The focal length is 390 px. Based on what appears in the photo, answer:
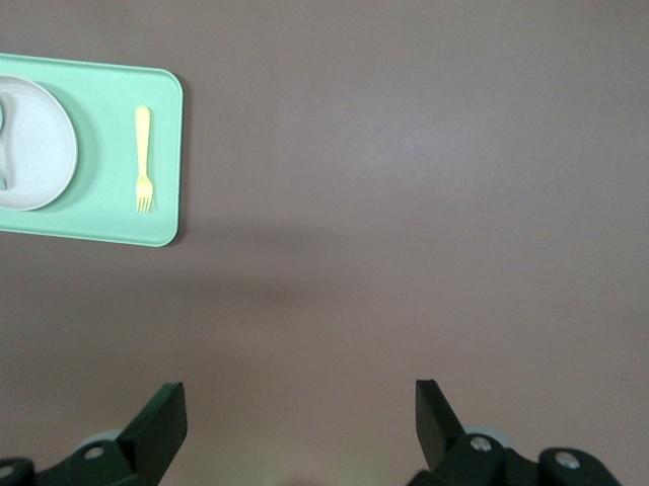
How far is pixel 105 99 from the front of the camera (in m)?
0.587

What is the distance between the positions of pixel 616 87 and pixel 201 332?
730mm

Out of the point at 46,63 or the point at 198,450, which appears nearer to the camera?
the point at 46,63

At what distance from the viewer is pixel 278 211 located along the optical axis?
0.608 metres

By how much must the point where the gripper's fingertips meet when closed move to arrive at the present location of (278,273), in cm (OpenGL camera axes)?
(-6.6, 1.3, -46.0)

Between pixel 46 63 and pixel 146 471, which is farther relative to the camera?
pixel 46 63

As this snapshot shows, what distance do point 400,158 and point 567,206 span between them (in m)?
0.264

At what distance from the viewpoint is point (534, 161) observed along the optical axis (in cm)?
58.0

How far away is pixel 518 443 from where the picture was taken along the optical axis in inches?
25.85

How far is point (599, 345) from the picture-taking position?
2.042 feet

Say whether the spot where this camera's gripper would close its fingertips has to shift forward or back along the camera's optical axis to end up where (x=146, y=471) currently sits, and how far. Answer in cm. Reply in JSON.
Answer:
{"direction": "back", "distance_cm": 4.7}

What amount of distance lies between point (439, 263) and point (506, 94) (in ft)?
0.874

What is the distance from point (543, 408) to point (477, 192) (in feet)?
1.240

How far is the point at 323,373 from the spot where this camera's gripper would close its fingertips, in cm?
50.9

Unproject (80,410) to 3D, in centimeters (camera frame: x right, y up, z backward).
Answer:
(-43.0, -29.0, -67.8)

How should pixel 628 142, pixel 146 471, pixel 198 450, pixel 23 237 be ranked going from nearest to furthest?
pixel 146 471, pixel 628 142, pixel 23 237, pixel 198 450

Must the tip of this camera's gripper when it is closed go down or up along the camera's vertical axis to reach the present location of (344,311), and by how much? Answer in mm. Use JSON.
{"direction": "down", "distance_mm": 47}

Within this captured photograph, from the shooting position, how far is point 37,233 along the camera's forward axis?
24.54 inches

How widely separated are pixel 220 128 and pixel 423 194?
32.3cm

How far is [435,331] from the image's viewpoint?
0.630 m

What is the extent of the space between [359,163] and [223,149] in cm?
20.7

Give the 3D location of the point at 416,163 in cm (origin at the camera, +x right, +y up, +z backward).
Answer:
(13.4, 12.2, -58.8)

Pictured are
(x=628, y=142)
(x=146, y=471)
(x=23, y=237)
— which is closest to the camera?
(x=146, y=471)

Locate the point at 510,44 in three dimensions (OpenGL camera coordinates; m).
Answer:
(0.262, 0.287, -0.555)

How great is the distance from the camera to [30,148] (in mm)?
601

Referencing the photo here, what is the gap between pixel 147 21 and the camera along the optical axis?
1.866ft

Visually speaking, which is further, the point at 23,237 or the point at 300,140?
the point at 23,237
